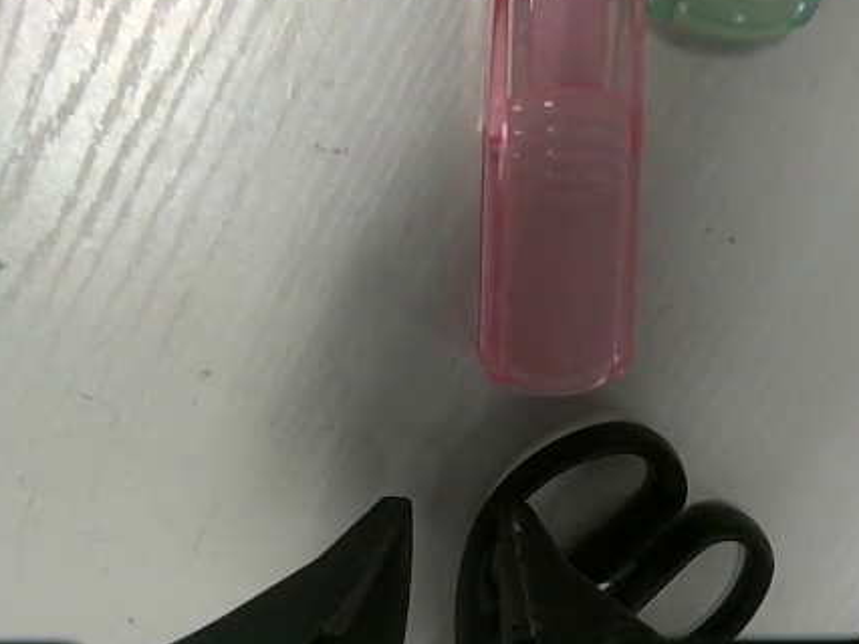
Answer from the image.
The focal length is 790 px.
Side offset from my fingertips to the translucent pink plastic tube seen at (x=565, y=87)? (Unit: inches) right: 0.7
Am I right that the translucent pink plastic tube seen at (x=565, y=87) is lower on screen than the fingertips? no
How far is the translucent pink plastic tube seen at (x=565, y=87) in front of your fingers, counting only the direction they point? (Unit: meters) 0.032
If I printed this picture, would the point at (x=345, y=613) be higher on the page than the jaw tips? no
